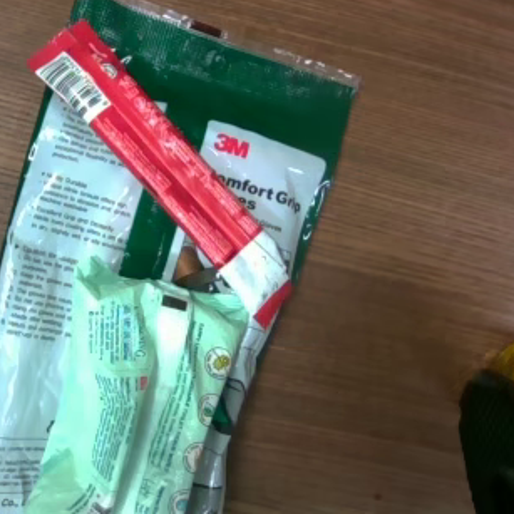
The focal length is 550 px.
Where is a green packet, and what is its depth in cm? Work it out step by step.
Pixel: (156, 332)
Edges: (64, 386), (211, 417)
Apparent span = √((211 − 64)² + (417 − 386)²) = 150 px
Physical span ≈ 6.1 cm
Distance from the camera = focal length × physical span ÷ apparent span = 550 × 6.1 ÷ 150 = 22.4 cm
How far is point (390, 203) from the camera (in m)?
0.27
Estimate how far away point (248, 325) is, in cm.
23.6
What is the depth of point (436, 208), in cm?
27.6
